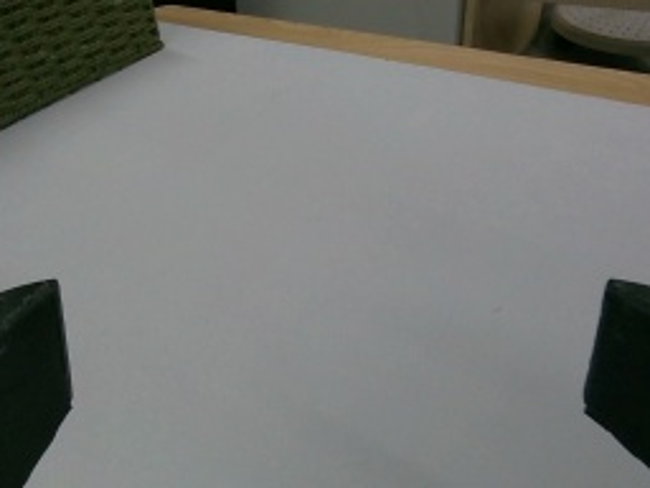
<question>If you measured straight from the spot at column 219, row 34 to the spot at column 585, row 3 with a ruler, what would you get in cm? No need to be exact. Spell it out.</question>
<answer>One hundred eleven centimetres</answer>
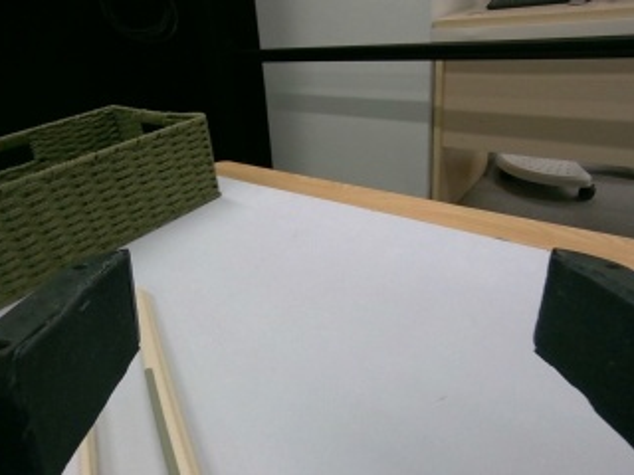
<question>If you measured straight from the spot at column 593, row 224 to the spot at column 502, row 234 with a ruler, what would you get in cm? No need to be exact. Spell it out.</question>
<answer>One hundred thirty-six centimetres</answer>
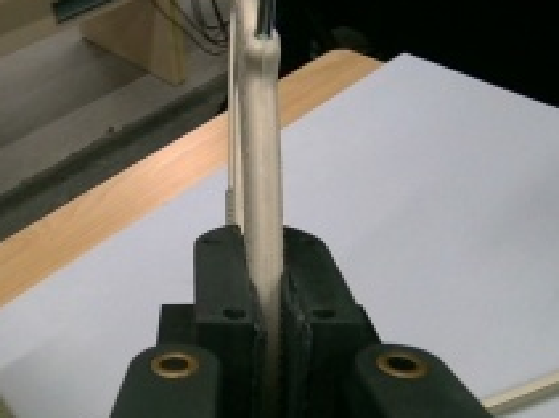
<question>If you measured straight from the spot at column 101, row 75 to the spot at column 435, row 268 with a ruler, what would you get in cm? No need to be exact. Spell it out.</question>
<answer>One hundred seventy-two centimetres</answer>
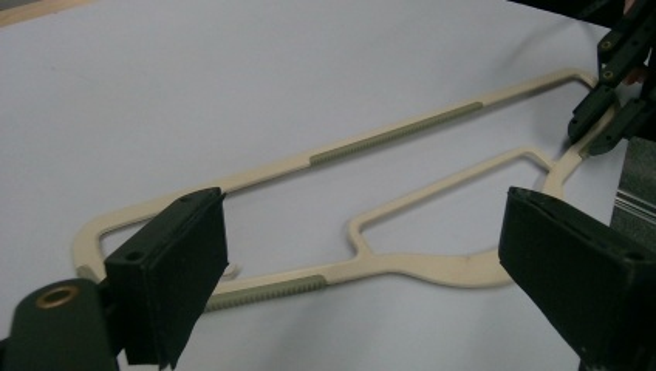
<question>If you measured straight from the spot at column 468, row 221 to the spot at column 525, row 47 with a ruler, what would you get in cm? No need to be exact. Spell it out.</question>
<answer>Twenty-five centimetres</answer>
